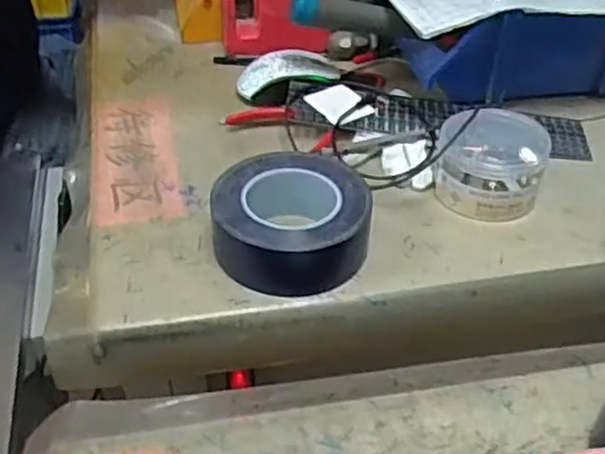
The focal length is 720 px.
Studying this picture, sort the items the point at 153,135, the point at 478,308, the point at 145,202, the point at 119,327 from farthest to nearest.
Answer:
the point at 153,135, the point at 145,202, the point at 478,308, the point at 119,327

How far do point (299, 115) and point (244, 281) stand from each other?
0.23 m

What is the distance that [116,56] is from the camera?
2.903 ft

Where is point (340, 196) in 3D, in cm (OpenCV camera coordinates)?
(3.1, -2.6, 60.4)

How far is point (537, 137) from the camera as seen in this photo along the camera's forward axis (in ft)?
2.17

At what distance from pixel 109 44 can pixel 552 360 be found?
65.3 centimetres

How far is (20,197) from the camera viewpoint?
851 millimetres

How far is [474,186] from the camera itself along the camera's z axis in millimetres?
655

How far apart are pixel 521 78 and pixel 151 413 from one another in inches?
20.92

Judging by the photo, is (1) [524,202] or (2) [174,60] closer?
(1) [524,202]

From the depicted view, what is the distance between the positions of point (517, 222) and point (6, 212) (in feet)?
2.08

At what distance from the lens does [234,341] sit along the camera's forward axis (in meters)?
0.57

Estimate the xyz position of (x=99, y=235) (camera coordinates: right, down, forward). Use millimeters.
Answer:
(-177, 7, 625)

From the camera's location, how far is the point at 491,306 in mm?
604

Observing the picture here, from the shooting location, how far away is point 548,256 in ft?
2.04

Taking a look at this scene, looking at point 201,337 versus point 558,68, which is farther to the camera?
point 558,68

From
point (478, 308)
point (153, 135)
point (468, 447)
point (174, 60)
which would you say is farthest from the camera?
point (174, 60)

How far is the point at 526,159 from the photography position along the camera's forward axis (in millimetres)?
662

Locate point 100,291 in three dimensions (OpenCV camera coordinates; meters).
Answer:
(-0.160, 0.051, 0.567)

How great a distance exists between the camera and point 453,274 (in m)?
0.61

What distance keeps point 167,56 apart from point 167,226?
1.042 feet

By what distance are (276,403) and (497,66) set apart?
0.45 metres

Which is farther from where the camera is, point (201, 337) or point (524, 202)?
point (524, 202)
